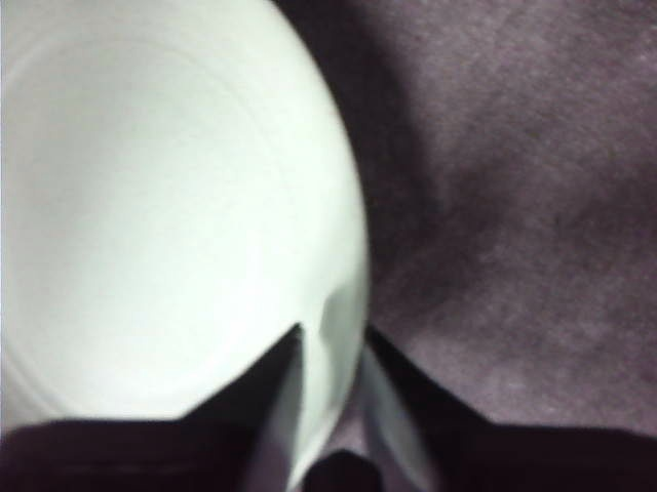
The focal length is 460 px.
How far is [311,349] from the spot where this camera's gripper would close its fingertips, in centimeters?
1.4

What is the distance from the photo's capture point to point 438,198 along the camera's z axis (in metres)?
0.13

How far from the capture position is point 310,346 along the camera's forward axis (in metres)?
0.14

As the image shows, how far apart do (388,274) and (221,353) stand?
0.07m

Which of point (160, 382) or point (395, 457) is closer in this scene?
point (395, 457)

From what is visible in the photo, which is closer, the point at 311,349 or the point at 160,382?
the point at 311,349

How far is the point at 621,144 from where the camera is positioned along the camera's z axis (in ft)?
0.38

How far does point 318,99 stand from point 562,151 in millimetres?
66

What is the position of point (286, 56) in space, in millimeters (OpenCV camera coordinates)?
(-14, -51, 127)

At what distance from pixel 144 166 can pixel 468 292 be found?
0.372 feet

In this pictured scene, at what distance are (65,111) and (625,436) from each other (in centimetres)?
18.2

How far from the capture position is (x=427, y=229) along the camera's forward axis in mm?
135

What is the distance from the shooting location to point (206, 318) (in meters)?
0.16

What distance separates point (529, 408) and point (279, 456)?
78 millimetres

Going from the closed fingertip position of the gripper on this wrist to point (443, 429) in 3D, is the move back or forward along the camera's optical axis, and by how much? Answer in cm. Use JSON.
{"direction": "back", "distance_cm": 6.8}

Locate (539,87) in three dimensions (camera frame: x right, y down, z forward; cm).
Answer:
(5.3, -4.1, 12.1)

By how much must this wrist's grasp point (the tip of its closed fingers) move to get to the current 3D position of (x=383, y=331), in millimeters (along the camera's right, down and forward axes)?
(15, 1, 10)

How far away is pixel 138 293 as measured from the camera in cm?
17.0

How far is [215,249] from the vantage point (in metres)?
0.15

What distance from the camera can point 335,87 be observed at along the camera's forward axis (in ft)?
0.45

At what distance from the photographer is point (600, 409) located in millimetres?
127

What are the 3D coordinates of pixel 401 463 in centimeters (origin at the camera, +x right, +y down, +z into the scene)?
(1.2, 4.0, 8.4)

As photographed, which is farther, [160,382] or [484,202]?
[160,382]

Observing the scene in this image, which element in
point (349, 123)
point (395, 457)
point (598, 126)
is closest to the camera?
point (395, 457)

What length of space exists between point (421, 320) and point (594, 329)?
0.151 feet

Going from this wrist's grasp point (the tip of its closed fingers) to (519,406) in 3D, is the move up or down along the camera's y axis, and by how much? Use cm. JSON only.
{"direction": "down", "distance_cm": 2.1}

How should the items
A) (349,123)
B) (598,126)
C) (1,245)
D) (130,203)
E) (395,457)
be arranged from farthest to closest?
(1,245)
(130,203)
(349,123)
(598,126)
(395,457)
